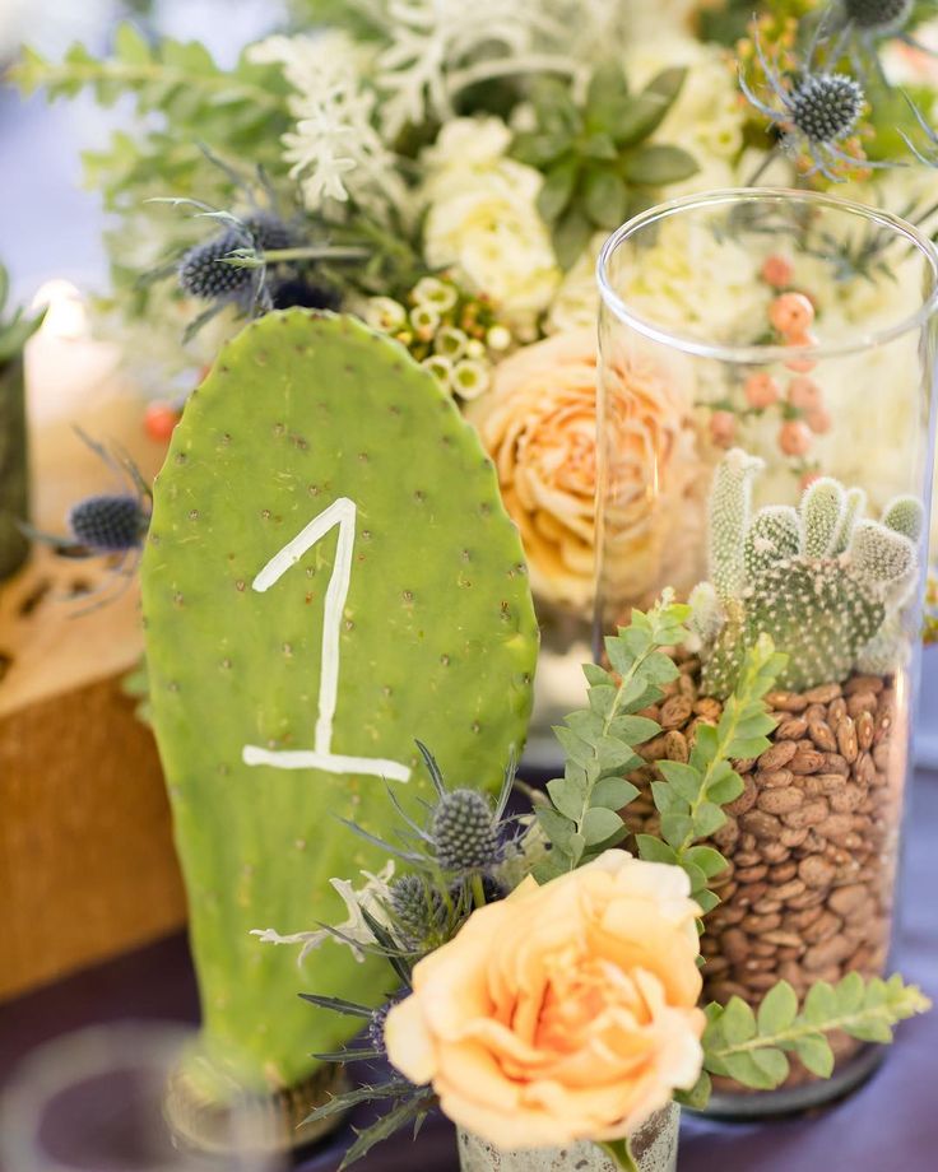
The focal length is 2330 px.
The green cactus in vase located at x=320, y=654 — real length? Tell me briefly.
around 227 mm

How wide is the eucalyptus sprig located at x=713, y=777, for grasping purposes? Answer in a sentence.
It's about 25 mm across.

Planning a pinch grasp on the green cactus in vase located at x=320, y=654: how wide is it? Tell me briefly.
roughly 113 mm

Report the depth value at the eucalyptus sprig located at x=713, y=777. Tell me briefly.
Somewhere near 640 mm.

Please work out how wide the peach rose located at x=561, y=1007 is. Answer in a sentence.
I'd put it at 79 mm.

